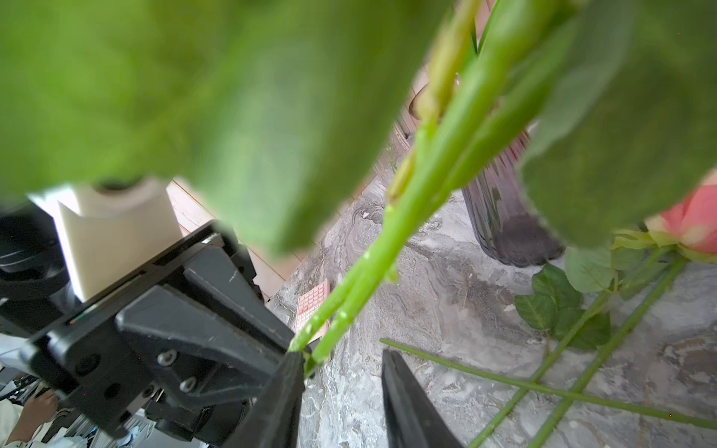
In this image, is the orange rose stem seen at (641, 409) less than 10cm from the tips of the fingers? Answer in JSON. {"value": false}
